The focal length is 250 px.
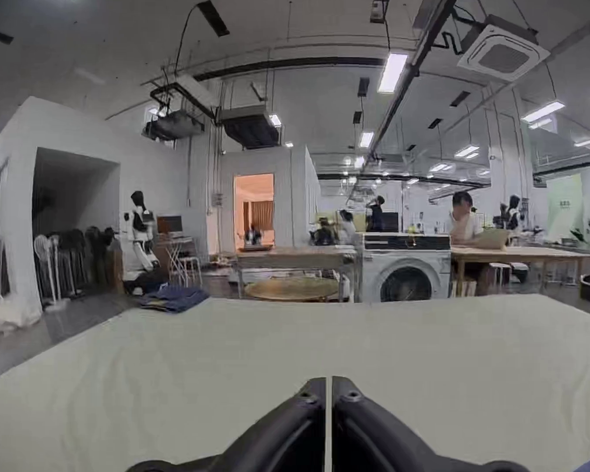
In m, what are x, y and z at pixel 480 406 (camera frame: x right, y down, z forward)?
(0.324, 0.294, 0.282)

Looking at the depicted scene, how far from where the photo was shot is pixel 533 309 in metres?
0.68

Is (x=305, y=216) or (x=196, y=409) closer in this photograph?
(x=196, y=409)

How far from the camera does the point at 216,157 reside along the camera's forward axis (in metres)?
6.37

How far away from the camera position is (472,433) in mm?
227

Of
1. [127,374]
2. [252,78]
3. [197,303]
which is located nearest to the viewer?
[127,374]

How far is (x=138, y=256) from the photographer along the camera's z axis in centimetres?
329.0

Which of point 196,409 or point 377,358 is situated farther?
point 377,358

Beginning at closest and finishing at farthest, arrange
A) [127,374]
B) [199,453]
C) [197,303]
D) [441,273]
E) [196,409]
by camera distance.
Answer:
1. [199,453]
2. [196,409]
3. [127,374]
4. [197,303]
5. [441,273]

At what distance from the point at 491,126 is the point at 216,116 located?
23.943 feet

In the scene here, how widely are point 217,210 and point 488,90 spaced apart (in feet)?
27.71

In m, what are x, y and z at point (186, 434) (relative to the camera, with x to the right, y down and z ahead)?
(-0.182, 0.298, 0.282)

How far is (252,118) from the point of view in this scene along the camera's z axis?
511.3 centimetres

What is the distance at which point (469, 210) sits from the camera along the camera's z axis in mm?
1969

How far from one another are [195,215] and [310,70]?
488.4 cm

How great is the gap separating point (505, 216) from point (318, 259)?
4141mm

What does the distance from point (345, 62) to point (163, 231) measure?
4723mm

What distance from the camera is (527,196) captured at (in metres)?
4.63

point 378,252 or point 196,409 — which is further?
point 378,252

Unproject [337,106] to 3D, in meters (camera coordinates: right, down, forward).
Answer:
(1.371, -4.560, 7.975)

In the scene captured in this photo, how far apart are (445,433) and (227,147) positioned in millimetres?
7561

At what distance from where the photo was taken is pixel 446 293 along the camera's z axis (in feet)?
4.57

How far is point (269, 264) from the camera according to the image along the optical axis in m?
1.63
